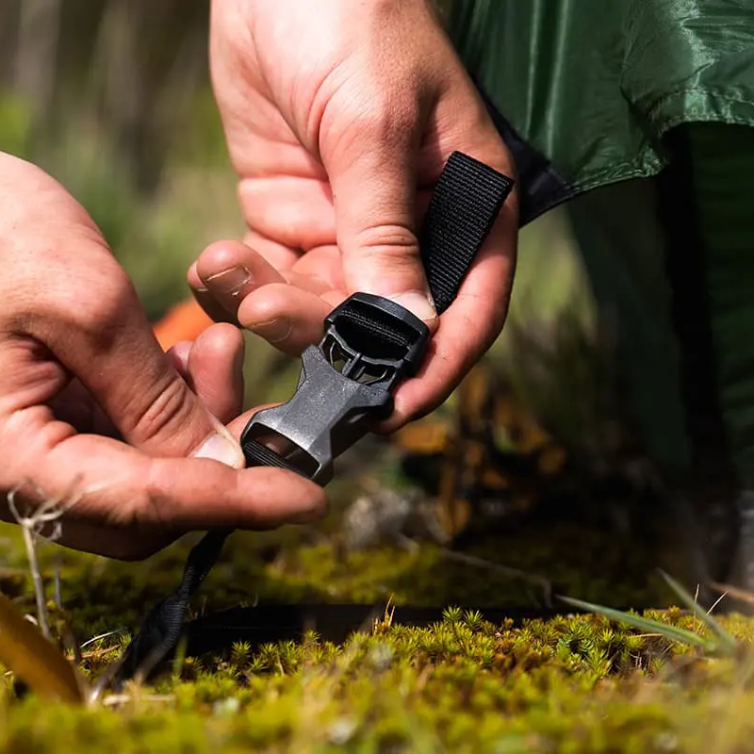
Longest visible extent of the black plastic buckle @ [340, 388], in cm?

6.4

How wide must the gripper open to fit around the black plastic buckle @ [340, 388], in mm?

31

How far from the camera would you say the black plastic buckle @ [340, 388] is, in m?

0.455

